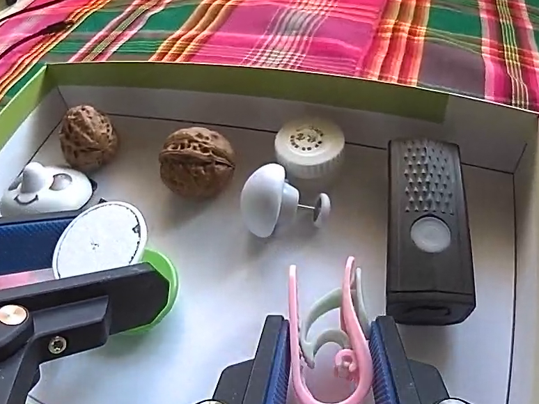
Q: If someone looks at this photo as it is, which side, left or right, should they search for the black remote?
A: right
Q: Which way should the gripper drift, left or right, to steer clear of the black remote?
A: left
